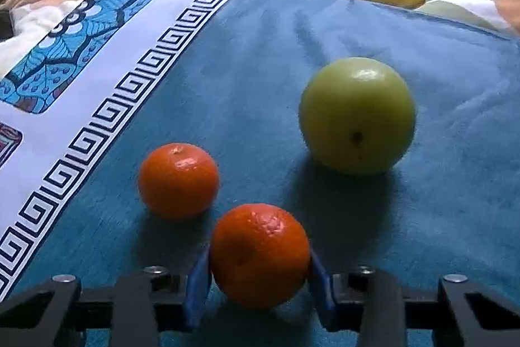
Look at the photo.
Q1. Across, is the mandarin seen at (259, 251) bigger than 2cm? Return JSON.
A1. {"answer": true}

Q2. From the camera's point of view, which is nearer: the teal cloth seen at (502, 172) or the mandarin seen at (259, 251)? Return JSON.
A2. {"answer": "mandarin"}

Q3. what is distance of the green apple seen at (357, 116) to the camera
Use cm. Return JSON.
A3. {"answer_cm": 17.1}

